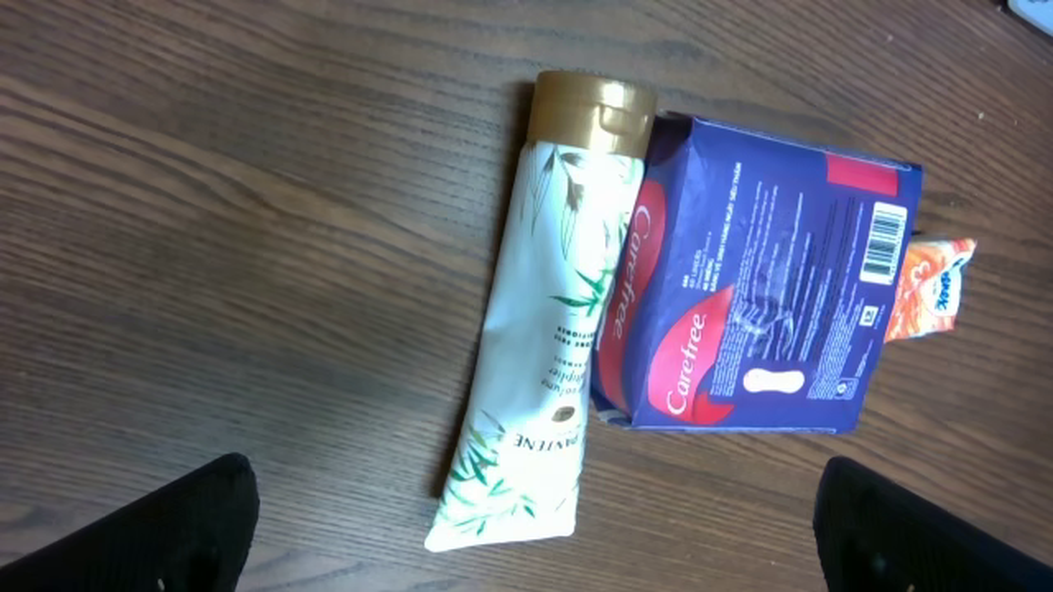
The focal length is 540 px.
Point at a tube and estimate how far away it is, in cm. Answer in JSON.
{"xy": [510, 492], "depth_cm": 23.1}
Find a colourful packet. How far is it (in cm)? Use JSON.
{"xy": [938, 257], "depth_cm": 26.1}
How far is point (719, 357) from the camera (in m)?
0.210
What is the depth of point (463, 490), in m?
0.229
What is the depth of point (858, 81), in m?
0.263
